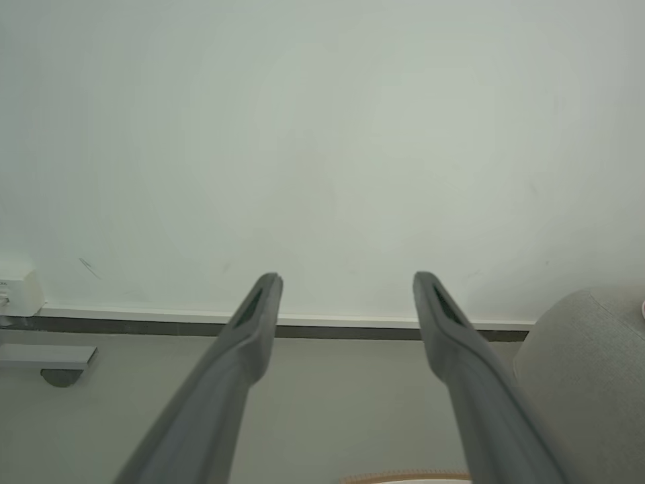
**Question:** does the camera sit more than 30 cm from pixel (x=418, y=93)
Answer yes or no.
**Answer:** yes

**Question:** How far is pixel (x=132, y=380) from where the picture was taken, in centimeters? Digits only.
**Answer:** 64.6

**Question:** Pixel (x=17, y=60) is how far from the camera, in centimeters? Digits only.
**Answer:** 50.8

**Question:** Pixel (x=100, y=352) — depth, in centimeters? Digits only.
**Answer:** 69.3

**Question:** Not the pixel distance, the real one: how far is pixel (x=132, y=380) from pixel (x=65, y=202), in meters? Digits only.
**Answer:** 0.362

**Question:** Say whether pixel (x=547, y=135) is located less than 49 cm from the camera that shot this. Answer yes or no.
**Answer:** no

